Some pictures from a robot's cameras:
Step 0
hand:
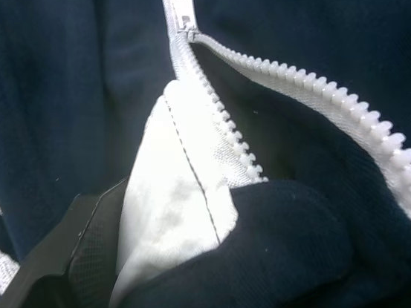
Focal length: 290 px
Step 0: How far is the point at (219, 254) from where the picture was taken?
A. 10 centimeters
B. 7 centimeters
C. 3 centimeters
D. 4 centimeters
B
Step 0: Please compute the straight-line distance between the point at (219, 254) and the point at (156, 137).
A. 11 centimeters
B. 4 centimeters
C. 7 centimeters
B
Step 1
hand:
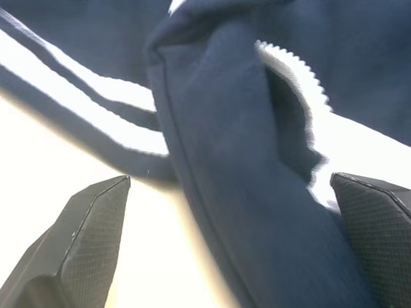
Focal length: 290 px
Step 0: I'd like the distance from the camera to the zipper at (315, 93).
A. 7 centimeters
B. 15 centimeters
A
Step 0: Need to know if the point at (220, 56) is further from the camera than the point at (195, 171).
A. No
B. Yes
B
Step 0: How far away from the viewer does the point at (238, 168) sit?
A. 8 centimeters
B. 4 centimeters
A
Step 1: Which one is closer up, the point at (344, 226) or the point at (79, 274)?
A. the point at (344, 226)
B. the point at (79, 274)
B
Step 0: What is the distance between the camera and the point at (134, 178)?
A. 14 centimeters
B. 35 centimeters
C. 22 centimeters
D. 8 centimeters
D
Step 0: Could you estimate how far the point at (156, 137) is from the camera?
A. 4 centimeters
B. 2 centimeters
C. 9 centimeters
C
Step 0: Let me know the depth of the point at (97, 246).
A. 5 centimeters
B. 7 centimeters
B
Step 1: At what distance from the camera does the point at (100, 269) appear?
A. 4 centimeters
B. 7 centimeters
B
